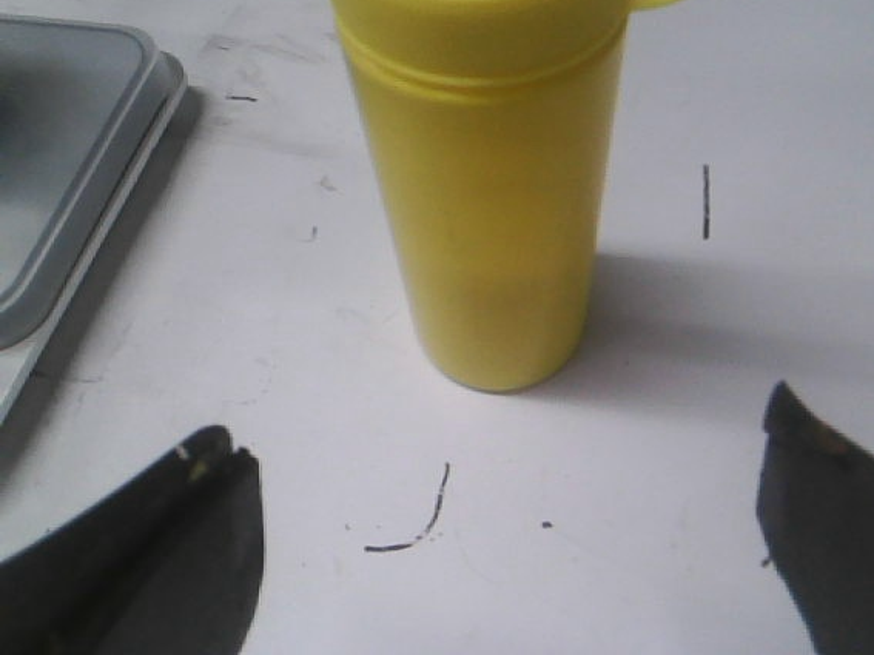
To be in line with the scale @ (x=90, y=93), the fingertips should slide 0.16m to the left.
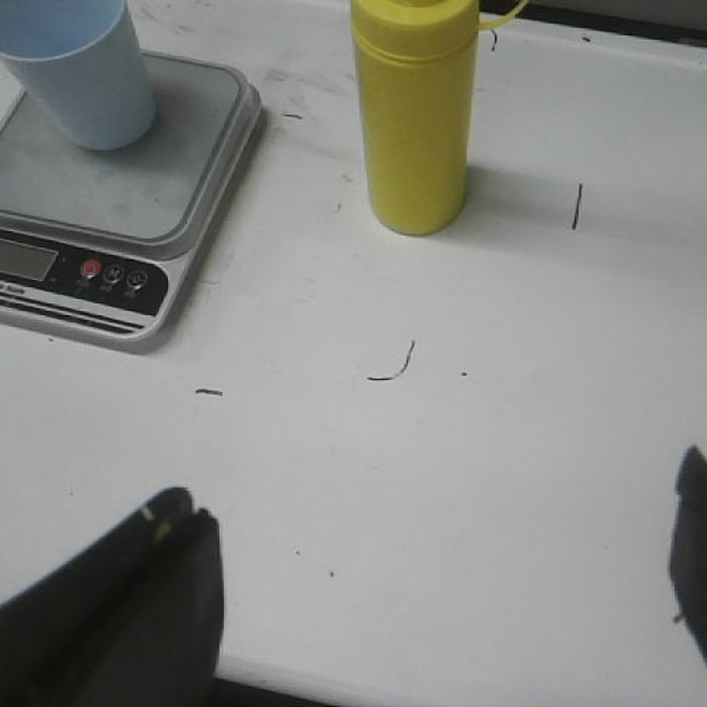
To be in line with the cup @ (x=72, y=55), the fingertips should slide 0.18m to the left.
